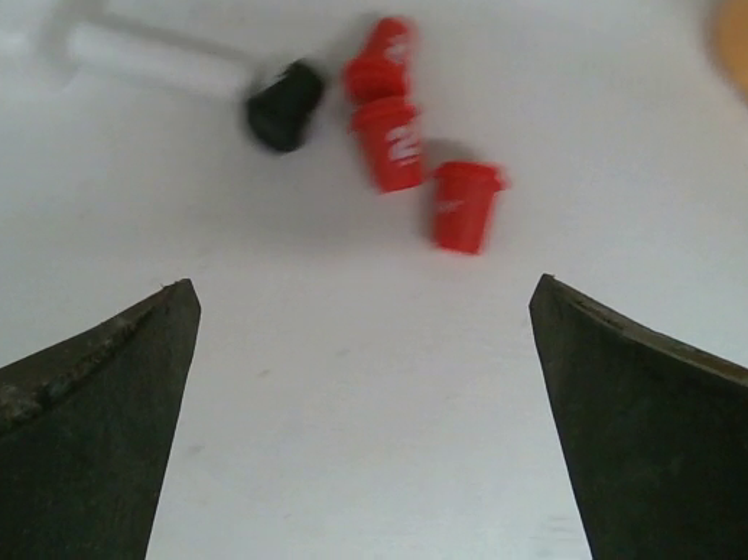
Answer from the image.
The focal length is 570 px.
Prompt: What length does the black capsule at 279,111 have in cm? Return JSON.
Response: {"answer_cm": 4.5}

Prompt: Compared to 6 centimetres, is the black capsule at 279,111 wider? Return JSON.
Response: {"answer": false}

